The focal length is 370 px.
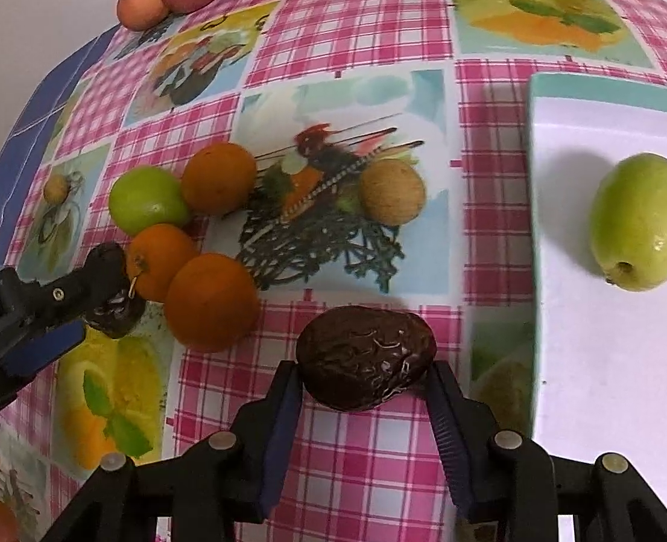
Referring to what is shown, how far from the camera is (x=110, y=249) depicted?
0.17 meters

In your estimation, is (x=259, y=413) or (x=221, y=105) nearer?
(x=259, y=413)

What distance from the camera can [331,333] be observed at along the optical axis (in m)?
0.11

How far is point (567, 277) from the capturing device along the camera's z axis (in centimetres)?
11.4

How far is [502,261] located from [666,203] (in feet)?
0.22

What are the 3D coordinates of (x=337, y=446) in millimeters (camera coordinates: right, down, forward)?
(1, 65, 126)

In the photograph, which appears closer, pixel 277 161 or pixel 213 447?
pixel 213 447

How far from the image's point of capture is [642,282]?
8.6 cm

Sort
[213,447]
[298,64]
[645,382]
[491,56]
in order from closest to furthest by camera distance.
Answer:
1. [213,447]
2. [645,382]
3. [491,56]
4. [298,64]

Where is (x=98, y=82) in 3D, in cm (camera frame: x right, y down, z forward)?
(-25.6, -20.0, 30.1)

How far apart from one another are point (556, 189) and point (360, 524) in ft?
0.49

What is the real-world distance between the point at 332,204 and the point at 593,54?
16.2cm

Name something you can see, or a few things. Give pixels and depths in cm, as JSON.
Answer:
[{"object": "green fruit", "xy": [642, 219], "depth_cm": 7.9}, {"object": "white tray", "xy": [663, 375], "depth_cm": 9.0}, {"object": "small tan fruit", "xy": [392, 192], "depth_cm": 12.9}]

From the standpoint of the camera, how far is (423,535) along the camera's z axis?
10.6 centimetres

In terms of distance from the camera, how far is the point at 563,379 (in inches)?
4.10

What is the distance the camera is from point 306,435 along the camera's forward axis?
5.17 inches

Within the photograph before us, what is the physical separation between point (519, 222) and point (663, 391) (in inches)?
3.48

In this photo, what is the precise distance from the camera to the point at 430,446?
0.12 m
